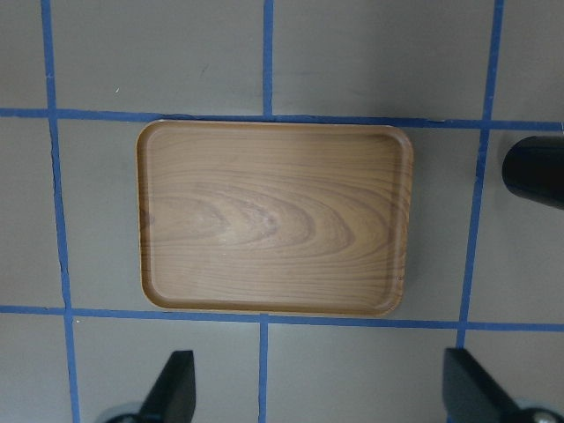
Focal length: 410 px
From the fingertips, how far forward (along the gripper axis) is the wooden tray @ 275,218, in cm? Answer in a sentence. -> The gripper's remaining advance to be level with the wooden tray @ 275,218 is 31.9 centimetres.
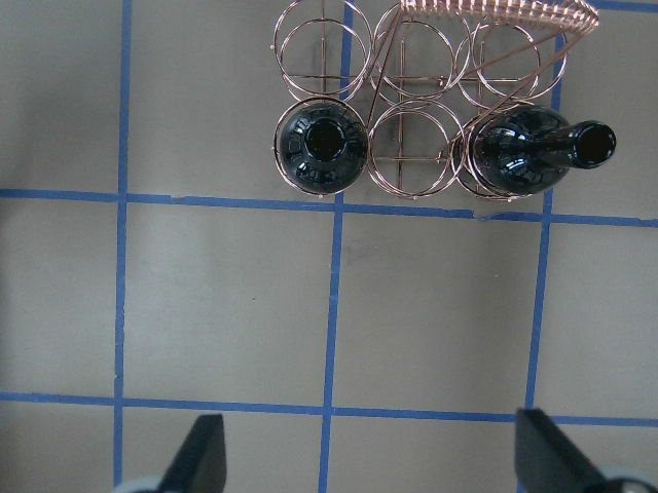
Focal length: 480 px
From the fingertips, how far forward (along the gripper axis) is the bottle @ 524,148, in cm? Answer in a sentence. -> The gripper's remaining advance to be level with the bottle @ 524,148 is 20.5 centimetres.
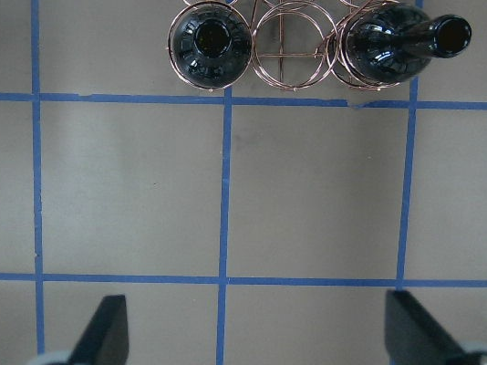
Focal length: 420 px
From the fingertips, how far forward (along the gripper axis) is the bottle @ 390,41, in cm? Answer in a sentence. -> The gripper's remaining advance to be level with the bottle @ 390,41 is 20.4 centimetres.
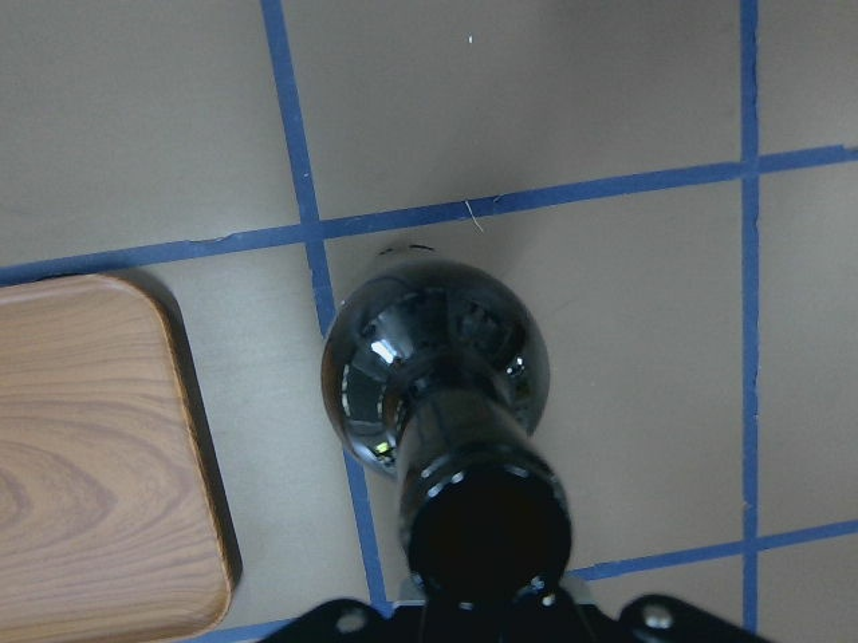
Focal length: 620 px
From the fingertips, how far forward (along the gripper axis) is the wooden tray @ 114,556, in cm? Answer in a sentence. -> The gripper's remaining advance to be level with the wooden tray @ 114,556 is 19.7 centimetres.
